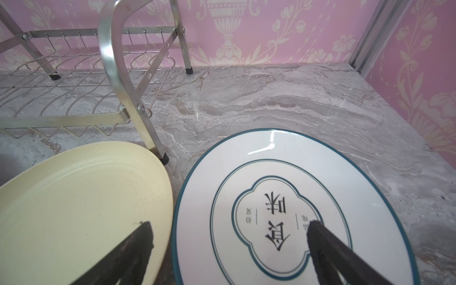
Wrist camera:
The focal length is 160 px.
**Does a leftward nudge carry the dish rack @ (53, 98) toward the centre or away from the centre of the image?**
away from the centre

**Is the dish rack @ (53, 98) closer to the right or left edge of the photo?**
left

